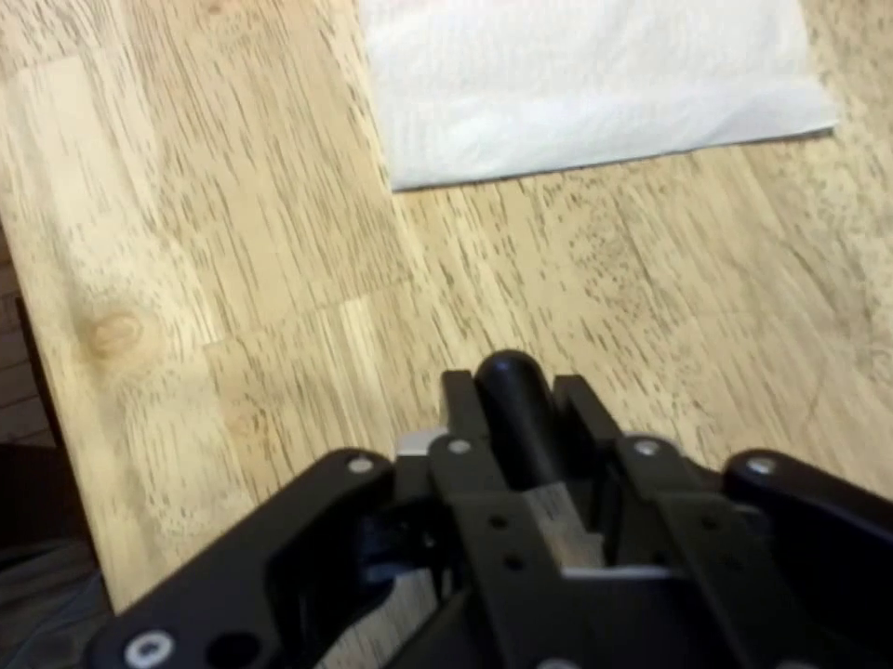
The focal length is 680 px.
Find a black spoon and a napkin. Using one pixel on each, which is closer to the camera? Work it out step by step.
Black spoon: at (518, 408), depth ~ 15.4 cm
Napkin: at (593, 102), depth ~ 20.9 cm
Compare the depths: 15.4 < 20.9
Closer: black spoon
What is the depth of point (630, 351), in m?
0.196
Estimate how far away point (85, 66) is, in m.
0.203
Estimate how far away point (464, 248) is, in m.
0.199
